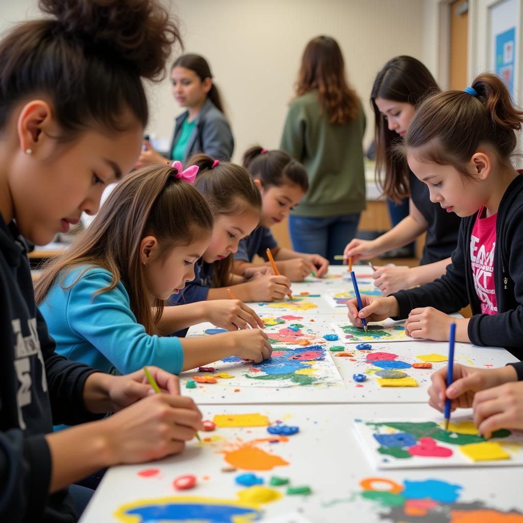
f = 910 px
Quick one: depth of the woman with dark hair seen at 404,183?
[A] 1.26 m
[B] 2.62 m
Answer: B
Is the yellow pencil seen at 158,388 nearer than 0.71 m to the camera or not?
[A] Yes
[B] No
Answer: B
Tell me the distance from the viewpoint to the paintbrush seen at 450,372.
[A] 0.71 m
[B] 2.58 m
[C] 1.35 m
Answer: C
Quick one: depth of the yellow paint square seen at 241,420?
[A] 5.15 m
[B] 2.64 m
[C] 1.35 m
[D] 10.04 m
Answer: C
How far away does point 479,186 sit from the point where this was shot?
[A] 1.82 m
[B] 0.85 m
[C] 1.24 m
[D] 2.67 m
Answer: A
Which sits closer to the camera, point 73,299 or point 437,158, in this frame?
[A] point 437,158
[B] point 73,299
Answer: B
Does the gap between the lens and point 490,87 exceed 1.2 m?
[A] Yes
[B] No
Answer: A
